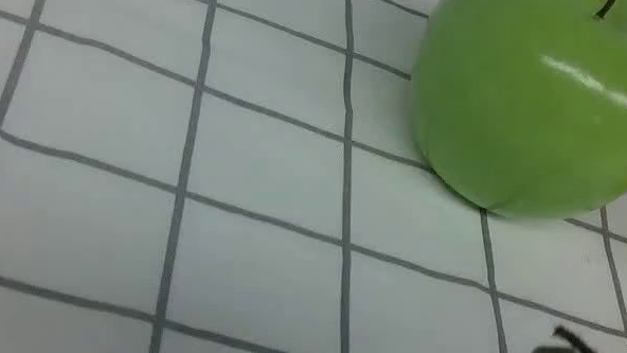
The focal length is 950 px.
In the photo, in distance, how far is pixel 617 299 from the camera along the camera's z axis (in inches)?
11.83

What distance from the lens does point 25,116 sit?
239mm

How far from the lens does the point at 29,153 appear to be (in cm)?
23.3

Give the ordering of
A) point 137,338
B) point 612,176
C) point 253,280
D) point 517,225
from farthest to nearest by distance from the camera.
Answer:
point 517,225, point 612,176, point 253,280, point 137,338

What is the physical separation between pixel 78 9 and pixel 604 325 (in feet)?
0.594

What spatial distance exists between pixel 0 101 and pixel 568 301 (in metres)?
0.172

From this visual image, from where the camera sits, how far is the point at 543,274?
0.292 m

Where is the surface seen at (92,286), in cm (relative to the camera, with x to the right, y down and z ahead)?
(-5.0, 2.5, 21.8)

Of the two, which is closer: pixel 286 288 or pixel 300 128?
pixel 286 288

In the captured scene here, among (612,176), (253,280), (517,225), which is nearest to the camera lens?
(253,280)

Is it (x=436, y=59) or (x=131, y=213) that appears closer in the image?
(x=131, y=213)

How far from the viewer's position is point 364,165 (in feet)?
0.937

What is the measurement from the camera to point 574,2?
260mm

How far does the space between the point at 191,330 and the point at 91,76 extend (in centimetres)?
7.8

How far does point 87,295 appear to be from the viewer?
21.6 cm

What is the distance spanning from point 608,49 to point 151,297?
0.135 m

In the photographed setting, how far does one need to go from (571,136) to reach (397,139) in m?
0.061

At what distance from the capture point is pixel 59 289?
21.4 centimetres

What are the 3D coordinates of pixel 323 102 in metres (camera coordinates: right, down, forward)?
(0.003, -0.023, 0.294)

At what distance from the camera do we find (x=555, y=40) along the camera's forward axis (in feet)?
0.828

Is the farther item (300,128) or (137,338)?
(300,128)

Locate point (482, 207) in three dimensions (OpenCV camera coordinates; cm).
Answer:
(5.1, 0.9, 28.9)

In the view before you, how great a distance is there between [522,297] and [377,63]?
0.302ft
